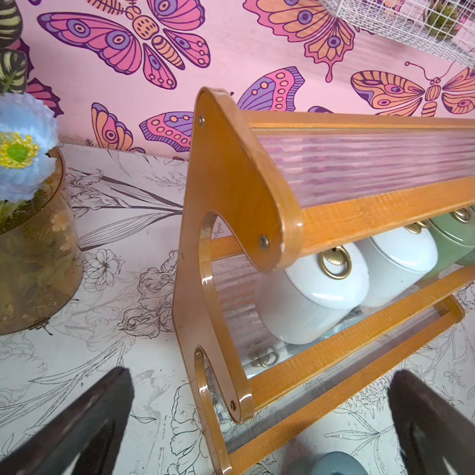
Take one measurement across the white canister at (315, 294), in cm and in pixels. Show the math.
Actual size: about 9.4 cm
Edge pixels: (261, 319), (367, 272)
Size in the image = sqrt((367 - 261)^2 + (319 - 272)^2) = 116 px
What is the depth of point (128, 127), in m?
0.517
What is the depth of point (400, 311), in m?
0.297
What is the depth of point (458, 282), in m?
0.351
